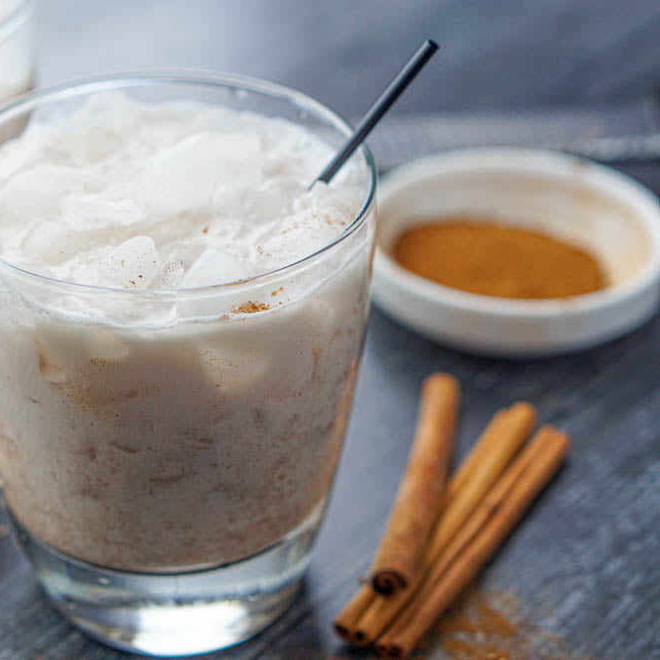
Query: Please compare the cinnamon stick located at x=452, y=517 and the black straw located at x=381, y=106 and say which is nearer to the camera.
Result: The black straw is nearer.
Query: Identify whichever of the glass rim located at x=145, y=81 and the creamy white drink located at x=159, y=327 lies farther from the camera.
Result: The glass rim is farther.
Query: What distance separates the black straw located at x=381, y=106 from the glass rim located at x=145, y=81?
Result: About 2.2in.
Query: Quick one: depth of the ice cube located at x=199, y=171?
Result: The ice cube located at x=199, y=171 sits about 12.5in away.
